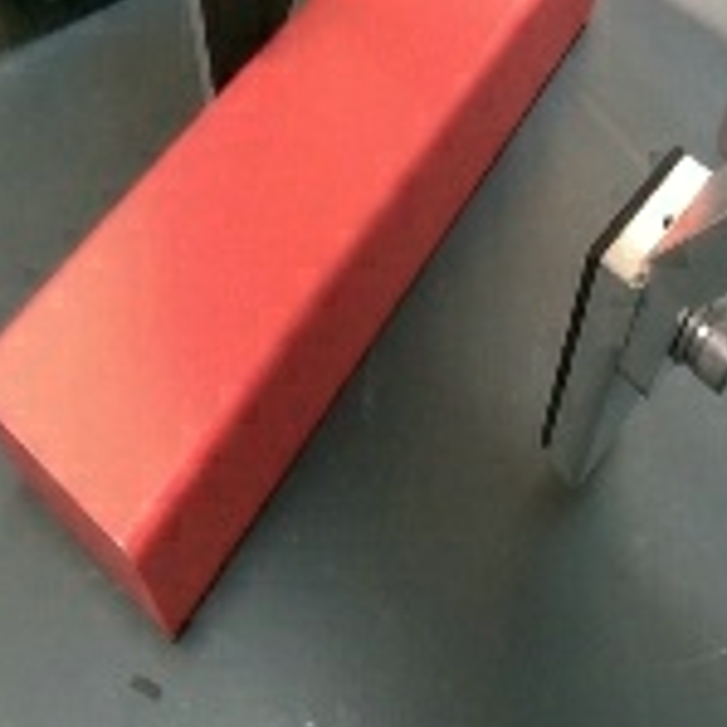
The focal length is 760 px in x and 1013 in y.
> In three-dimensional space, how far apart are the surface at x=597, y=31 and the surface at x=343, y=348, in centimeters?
Roughly 10.1 cm.
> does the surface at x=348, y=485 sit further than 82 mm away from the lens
yes
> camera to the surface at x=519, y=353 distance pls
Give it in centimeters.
It's 14.9 cm away.
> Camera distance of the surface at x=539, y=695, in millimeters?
Its depth is about 120 mm.
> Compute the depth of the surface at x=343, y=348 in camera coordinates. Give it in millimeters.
Approximately 139 mm.
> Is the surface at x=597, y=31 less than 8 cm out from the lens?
no
